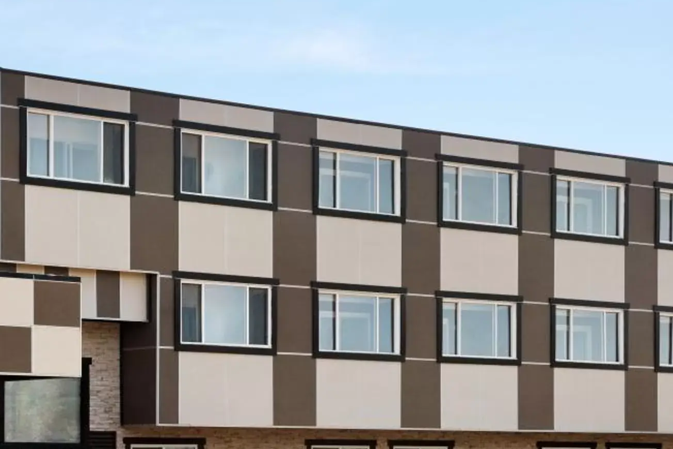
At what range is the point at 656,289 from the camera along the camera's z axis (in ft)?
149

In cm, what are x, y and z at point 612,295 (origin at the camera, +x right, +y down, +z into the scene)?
(680, 177, 4441)

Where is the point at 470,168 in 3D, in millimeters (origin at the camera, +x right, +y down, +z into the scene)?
(3116, -1299, 41764)

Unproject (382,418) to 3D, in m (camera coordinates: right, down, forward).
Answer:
(1.02, 4.27, 39.20)

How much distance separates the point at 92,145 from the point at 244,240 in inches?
163

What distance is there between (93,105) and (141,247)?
2.98m

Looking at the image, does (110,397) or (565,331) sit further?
(565,331)

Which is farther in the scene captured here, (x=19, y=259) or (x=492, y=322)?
(x=492, y=322)

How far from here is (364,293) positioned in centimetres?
3941

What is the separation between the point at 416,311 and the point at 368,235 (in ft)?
7.08

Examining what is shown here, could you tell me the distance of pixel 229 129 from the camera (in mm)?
37187

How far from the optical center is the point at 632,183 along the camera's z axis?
45163mm

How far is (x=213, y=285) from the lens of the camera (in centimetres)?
3665

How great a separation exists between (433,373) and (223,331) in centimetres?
588

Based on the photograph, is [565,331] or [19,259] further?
[565,331]

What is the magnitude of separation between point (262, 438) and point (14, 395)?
6.29 m

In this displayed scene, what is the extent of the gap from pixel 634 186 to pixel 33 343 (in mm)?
21196

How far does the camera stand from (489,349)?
137 ft

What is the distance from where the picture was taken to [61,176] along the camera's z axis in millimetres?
34326

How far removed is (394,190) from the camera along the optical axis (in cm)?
4024

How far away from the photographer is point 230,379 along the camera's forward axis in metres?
36.6
